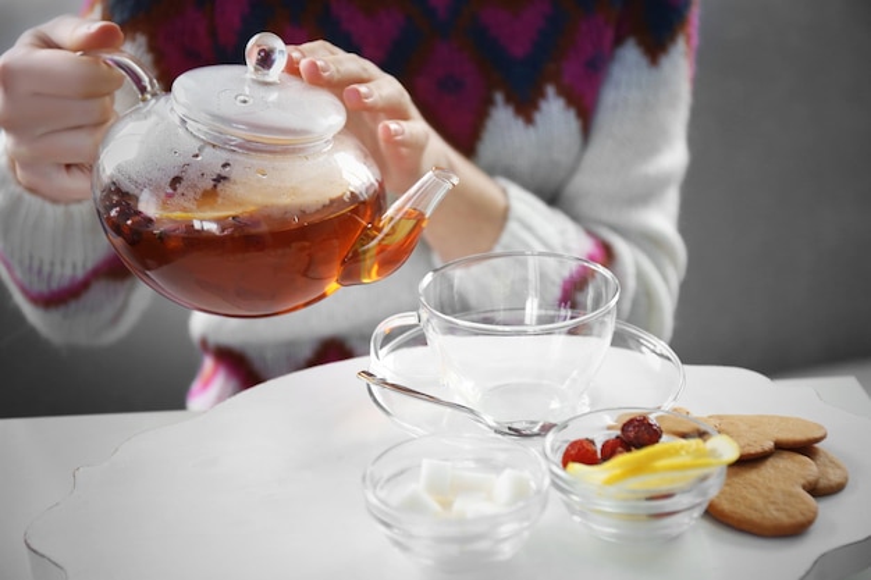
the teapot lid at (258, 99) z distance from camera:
29.2 inches.
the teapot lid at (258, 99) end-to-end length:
3.0 inches.
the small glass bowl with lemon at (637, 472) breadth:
2.9 inches.
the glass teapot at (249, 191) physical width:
5.8 inches.
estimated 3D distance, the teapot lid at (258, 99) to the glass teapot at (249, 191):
1.6 inches.
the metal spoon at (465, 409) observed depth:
31.8 inches.
